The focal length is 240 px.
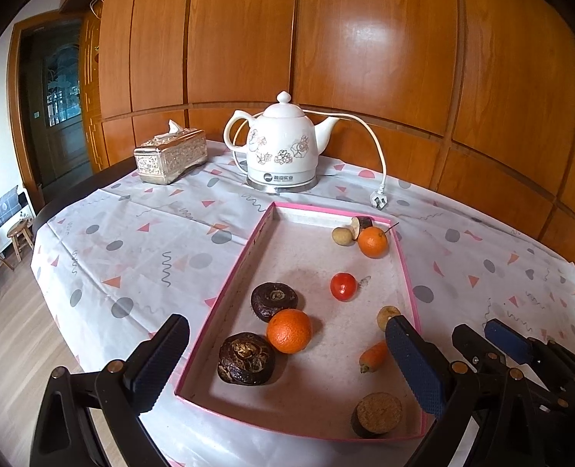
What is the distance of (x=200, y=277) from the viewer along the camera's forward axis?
0.863ft

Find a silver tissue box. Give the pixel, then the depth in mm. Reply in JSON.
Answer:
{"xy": [170, 157], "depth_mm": 473}

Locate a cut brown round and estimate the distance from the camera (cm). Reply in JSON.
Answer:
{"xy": [379, 414], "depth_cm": 11.8}

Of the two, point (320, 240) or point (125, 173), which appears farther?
point (125, 173)

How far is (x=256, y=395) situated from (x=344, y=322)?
0.111 metres

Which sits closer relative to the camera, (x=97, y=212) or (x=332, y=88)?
(x=97, y=212)

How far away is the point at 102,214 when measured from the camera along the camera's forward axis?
1.229 feet

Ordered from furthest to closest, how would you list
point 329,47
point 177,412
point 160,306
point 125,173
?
point 125,173 > point 329,47 > point 160,306 > point 177,412

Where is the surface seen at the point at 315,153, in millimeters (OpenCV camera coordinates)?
(55, -156, 443)

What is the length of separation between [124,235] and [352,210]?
1.254 feet

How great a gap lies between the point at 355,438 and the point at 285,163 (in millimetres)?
414

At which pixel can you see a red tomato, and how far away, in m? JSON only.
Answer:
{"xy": [343, 286], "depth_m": 0.232}

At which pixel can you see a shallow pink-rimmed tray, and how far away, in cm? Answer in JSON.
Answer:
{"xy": [263, 263], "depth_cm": 28.3}

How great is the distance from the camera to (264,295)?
0.213 m

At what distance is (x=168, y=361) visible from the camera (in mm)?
77

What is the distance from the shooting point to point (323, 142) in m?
0.442

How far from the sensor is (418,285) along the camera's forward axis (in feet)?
0.864

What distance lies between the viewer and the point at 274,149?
16.03 inches

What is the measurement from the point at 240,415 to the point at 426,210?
19.10 inches

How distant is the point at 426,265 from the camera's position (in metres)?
0.294

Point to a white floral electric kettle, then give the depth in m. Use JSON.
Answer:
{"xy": [281, 148], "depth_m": 0.405}

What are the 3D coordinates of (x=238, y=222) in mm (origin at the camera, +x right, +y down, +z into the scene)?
(-76, -16, 357)
